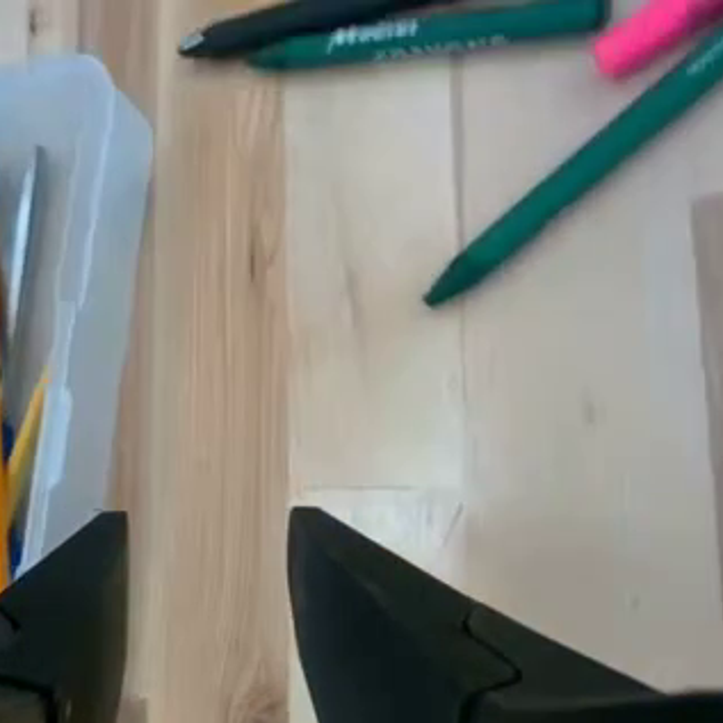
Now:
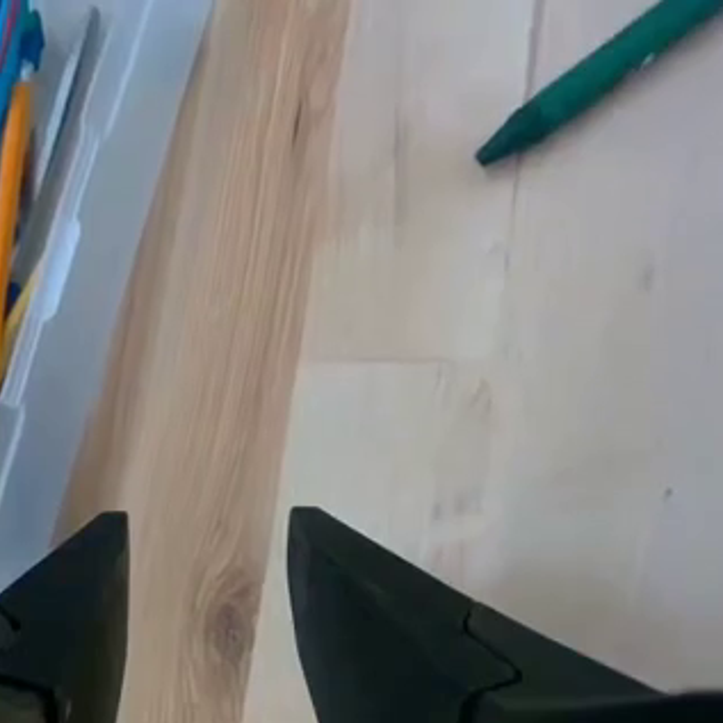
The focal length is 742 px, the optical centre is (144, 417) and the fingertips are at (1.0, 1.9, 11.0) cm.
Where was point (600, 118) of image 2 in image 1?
[526, 262]
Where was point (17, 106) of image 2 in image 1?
out of view
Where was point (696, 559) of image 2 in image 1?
[665, 663]
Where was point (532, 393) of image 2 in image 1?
[503, 517]
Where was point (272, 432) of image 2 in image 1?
[274, 559]
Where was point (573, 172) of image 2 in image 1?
[511, 311]
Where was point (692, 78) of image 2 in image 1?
[595, 228]
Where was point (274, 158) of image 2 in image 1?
[236, 297]
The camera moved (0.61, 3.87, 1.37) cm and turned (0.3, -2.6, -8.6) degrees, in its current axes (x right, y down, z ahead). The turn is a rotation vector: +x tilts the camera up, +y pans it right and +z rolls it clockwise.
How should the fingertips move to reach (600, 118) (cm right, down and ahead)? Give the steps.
Match in image 1: (526, 262)
Lens distortion: small
With the camera's turn undone = (526, 262) rotated by (-0.3, 2.6, 8.6) degrees = (588, 325)
Disparity in y = 325 - 118 = 207 px
Pixels from centre = 325 - 417 = -92 px
Depth = (focal length × move down - pixels from centre × move ahead) / disparity = (742 × 3.87 - (-92) × 1.37) / 207 = (2871.54 - (-126.04)) / 207 = 2997.58 / 207 = 14.5 cm
Right of the camera = (x - centre x) × depth / focal length = (600 - 144) × 14.5 / 742 = 8.9 cm
Down from the camera = (y - centre y) × depth / focal length = (118 - 417) × 14.5 / 742 = -5.8 cm
Offset = (right, down, depth) - fingertips = (8.9, -5.8, 14.5) - (1.0, 1.9, 11.0) = (7.9, -7.7, 3.5) cm
Would the fingertips close on that exact spot? no
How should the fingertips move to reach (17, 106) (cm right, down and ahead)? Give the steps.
Match in image 1: out of view, so can't triangulate
Estimated depth ≈ 23.9 cm
Right of the camera = (x - centre x) × depth / focal length = (17 - 144) × 23.9 / 742 = -4.1 cm
Down from the camera = (y - centre y) × depth / focal length = (106 - 417) × 23.9 / 742 = -10.0 cm
Offset = (right, down, depth) - fingertips = (-4.1, -10.0, 23.9) - (1.0, 1.9, 11.0) = (-5.1, -11.9, 12.9) cm
Would the fingertips close on that exact spot? no
